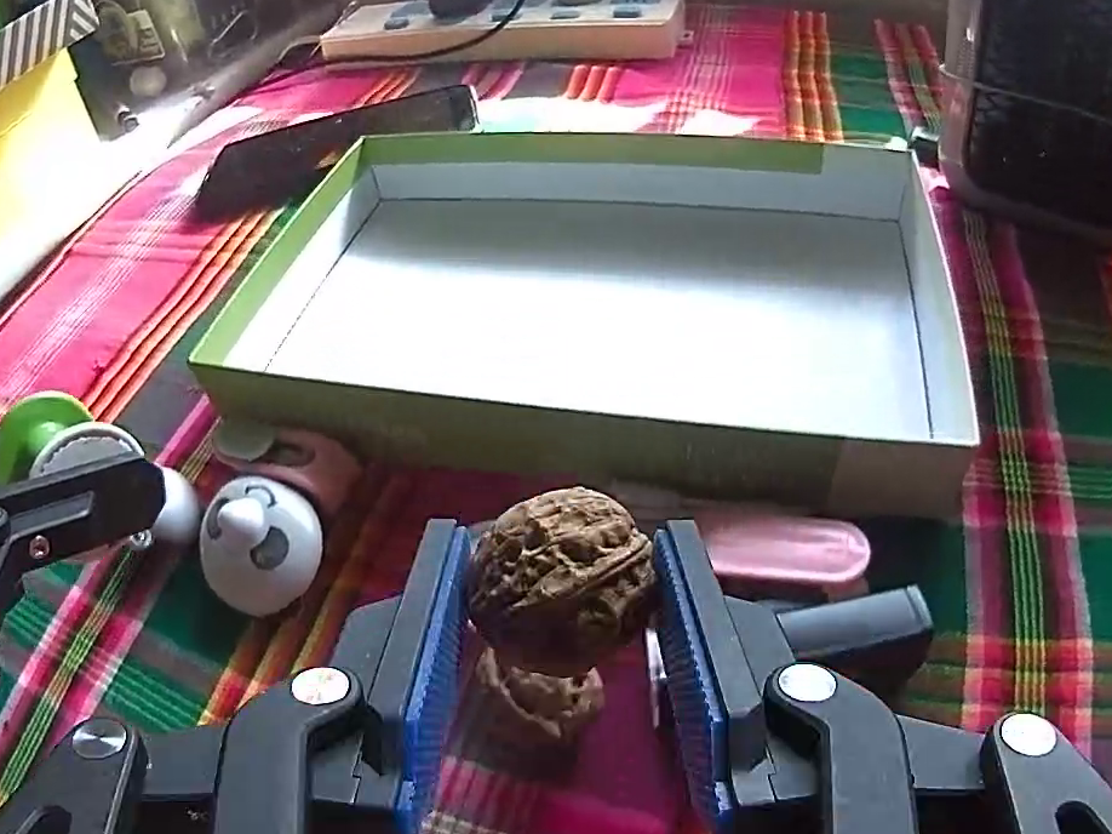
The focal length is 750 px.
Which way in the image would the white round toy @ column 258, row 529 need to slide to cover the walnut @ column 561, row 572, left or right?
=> right
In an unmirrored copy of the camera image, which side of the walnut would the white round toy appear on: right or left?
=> left
